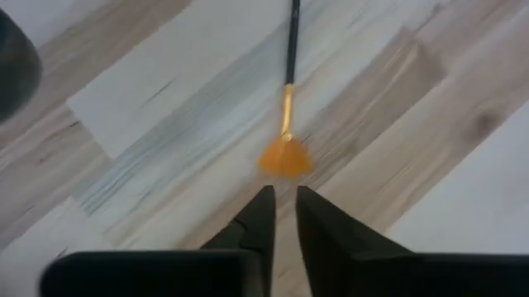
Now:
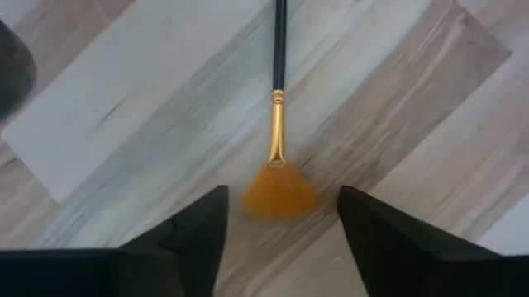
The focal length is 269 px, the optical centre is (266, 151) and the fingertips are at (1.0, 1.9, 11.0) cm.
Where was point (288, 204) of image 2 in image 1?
[292, 167]
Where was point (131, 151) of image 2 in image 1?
[175, 122]
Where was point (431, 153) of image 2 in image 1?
[391, 138]
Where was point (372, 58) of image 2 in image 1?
[355, 68]
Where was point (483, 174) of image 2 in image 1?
[424, 155]
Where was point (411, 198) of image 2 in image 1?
[376, 169]
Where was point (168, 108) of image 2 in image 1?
[204, 92]
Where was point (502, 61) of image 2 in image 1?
[442, 79]
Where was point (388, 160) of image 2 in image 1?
[363, 140]
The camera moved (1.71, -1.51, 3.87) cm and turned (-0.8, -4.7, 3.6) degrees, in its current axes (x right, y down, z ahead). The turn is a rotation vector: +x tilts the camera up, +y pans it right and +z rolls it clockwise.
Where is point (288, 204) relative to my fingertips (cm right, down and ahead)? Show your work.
Match in image 1: (292, 167)
Lens distortion: small
With the camera's turn undone = (292, 167) rotated by (0.8, 4.7, -3.6) degrees = (315, 161)
Disparity in y = 161 − 204 = -43 px
Pixels from centre = 161 − 151 = 10 px
Depth = (focal length × move down − pixels from centre × move ahead) / disparity = (269 × (-1.51) − 10 × 3.87) / (-43) = (-406.19 − 38.7) / (-43) = -444.89 / (-43) = 10.3 cm
Right of the camera = (x − centre x) × depth / focal length = (288 − 266) × 10.3 / 269 = 0.8 cm
Down from the camera = (y − centre y) × depth / focal length = (204 − 151) × 10.3 / 269 = 2.0 cm
From the fingertips = (right, down, depth) − fingertips = (0.8, 2.0, 10.3) − (1.0, 1.9, 11.0) = (-0.2, 0.1, -0.7) cm
Between the fingers? yes
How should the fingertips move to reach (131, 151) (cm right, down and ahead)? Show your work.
Match in image 1: (175, 122)
Lens distortion: small
With the camera's turn undone = (175, 122) rotated by (0.8, 4.7, -3.6) degrees = (197, 124)
Disparity in x = 197 − 131 = 66 px
Pixels from centre = 197 − 266 = -69 px
Depth = (focal length × move right − pixels from centre × move ahead) / disparity = (269 × 1.71 − (-69) × 3.87) / 66 = (459.99 − (-267.03)) / 66 = 727.02 / 66 = 11.0 cm
Right of the camera = (x − centre x) × depth / focal length = (131 − 266) × 11.0 / 269 = -5.5 cm
Down from the camera = (y − centre y) × depth / focal length = (151 − 151) × 11.0 / 269 = 0.0 cm
From the fingertips = (right, down, depth) − fingertips = (-5.5, 0.0, 11.0) − (1.0, 1.9, 11.0) = (-6.5, -1.9, 0.0) cm
Between the fingers? no
